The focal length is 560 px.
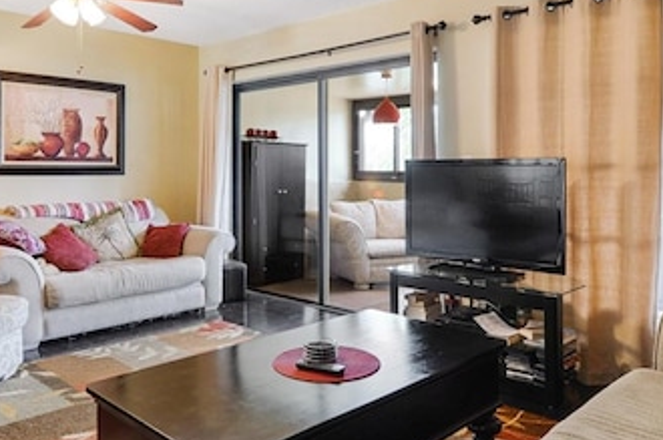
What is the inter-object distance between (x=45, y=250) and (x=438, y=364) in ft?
10.9

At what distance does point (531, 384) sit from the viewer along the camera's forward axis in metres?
3.03

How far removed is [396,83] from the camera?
443 centimetres

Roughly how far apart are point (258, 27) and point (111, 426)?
13.0 ft

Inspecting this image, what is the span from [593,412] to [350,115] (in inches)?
135

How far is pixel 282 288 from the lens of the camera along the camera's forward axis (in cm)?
554

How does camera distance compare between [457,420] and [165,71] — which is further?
[165,71]

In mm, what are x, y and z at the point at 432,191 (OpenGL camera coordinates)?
(629, 189, -3529)

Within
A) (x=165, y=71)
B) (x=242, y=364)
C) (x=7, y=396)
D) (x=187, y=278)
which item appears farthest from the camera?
(x=165, y=71)

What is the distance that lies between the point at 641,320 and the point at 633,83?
1253 mm

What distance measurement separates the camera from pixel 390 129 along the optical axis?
4.61 metres

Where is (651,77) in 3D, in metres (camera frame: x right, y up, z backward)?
(1.69, 0.76, -2.97)

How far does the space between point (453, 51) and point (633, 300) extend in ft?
6.29

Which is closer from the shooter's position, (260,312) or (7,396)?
(7,396)

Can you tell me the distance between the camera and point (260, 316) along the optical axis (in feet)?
15.7

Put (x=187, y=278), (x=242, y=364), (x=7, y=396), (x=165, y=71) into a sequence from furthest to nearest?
(x=165, y=71) > (x=187, y=278) > (x=7, y=396) > (x=242, y=364)

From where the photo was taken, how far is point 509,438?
2.71m

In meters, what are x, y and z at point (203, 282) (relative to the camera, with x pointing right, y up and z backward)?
(-1.08, -0.51, -4.78)

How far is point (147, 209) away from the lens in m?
5.19

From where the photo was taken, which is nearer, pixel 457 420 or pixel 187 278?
pixel 457 420

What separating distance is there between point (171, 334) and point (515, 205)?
2.61 meters

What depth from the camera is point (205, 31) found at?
514 centimetres

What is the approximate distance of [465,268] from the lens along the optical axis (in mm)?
3469
